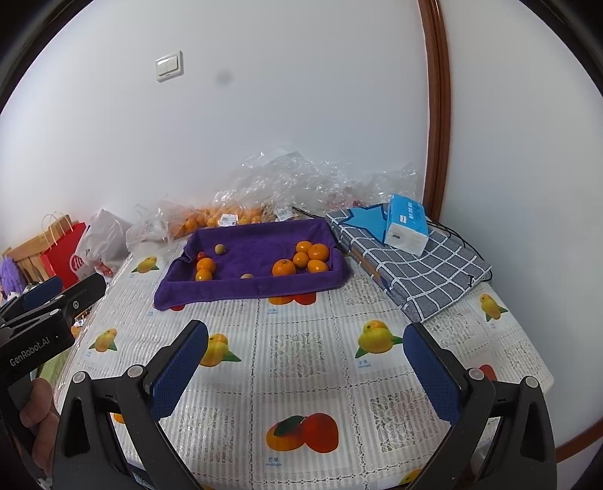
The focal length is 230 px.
So how far away from us is pixel x=303, y=438 in this picture in cm? Digits only.
=> 20.3
So how far away from us is the purple towel-lined tray seen at x=240, y=290 in this picture in cm? Digits only.
=> 38.9
So how far away from us is the blue tissue pack seen at x=405, y=226 in this picture in cm? Digits only.
=> 43.0
So how far away from us is the folded checked cloth seen at x=414, y=263 in this picture in cm? Digits only.
=> 43.2
So how far away from us is pixel x=228, y=438 in this picture in cm? Digits only.
=> 20.0
